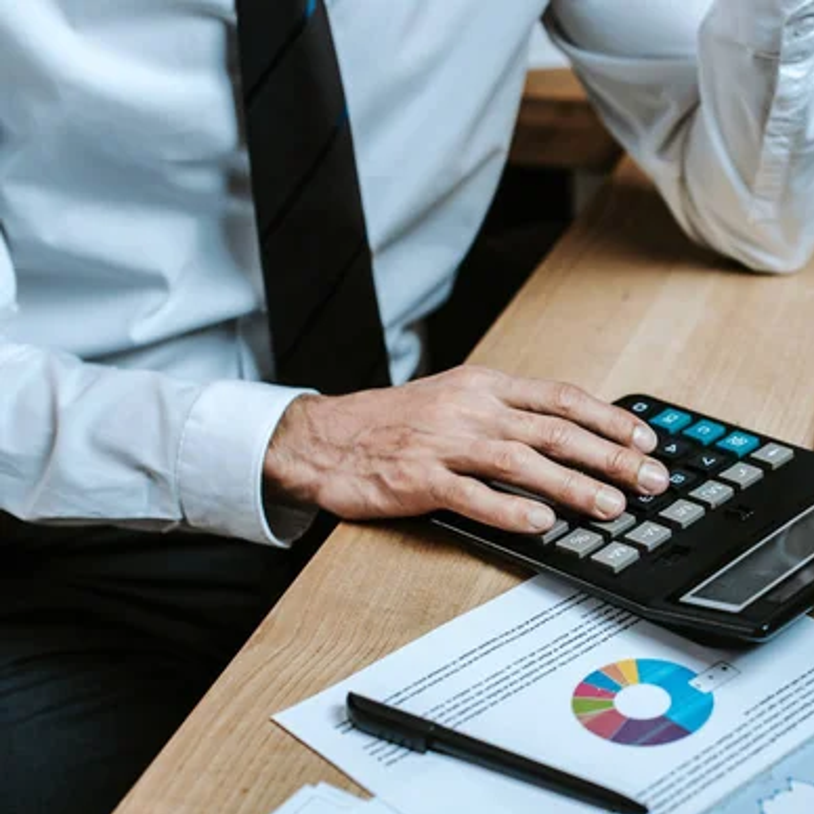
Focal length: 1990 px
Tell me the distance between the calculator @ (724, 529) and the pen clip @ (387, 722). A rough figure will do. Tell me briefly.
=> Best guess: 0.17 m.
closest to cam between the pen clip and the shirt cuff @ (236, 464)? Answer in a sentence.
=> The pen clip is nearer the lens.
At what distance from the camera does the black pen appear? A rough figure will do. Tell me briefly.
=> 0.72 m, roughly.
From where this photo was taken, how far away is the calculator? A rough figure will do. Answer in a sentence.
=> It's 0.82 m away.
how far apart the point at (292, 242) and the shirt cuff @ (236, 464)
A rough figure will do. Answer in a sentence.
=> It comes to 0.15 m.
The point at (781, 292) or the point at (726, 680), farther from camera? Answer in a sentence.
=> My answer is the point at (781, 292).
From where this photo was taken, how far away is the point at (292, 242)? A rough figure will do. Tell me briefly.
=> 1.01 m, roughly.
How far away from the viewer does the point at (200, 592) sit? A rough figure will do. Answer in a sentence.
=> Its depth is about 1.10 m.
